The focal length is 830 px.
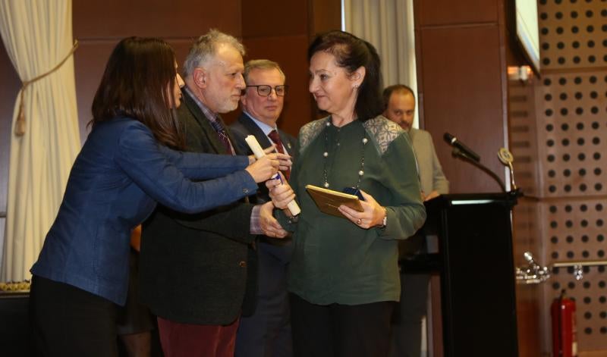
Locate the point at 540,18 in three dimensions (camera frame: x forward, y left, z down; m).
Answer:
(7.14, -2.03, -1.37)

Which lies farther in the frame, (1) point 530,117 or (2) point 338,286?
(1) point 530,117

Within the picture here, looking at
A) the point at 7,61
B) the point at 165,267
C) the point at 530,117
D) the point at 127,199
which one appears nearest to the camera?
the point at 127,199

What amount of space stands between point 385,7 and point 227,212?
140 inches

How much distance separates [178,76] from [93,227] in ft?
2.51

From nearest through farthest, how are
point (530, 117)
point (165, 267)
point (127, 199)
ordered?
point (127, 199), point (165, 267), point (530, 117)

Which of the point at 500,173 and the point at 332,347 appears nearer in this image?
the point at 332,347

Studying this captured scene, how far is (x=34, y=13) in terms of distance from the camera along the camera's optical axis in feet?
16.8

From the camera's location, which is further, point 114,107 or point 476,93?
point 476,93

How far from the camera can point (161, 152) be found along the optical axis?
8.37ft

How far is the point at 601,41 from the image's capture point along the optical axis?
23.1 ft

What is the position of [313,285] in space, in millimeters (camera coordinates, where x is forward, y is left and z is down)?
(2854, -35, 367)

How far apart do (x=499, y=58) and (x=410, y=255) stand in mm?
2010

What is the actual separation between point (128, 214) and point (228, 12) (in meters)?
3.61

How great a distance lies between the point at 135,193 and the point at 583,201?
541 cm

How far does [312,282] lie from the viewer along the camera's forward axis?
2857mm

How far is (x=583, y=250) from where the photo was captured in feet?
23.2

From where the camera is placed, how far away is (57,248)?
2.44m

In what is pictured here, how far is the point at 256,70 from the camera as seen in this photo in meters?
4.26

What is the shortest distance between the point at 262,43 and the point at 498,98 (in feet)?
5.60

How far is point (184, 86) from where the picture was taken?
10.8 ft

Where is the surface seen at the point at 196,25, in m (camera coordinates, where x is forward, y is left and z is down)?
(5.84, 0.75, -1.08)

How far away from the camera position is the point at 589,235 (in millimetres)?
7090
